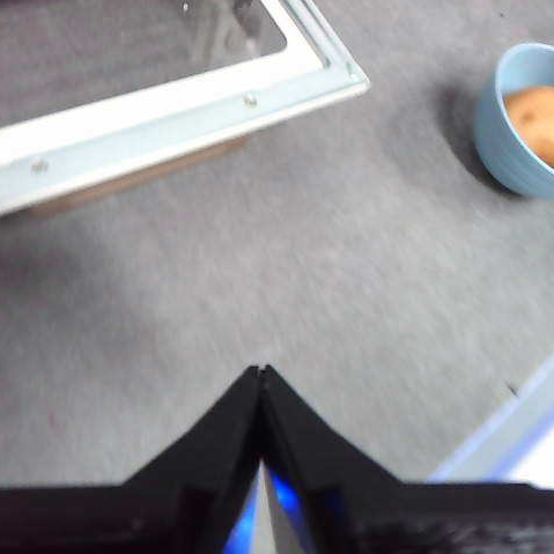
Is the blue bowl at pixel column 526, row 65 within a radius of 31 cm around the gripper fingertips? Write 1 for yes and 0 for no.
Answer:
0
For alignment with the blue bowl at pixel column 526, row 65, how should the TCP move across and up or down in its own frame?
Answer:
right: 20.2 cm / up: 8.2 cm
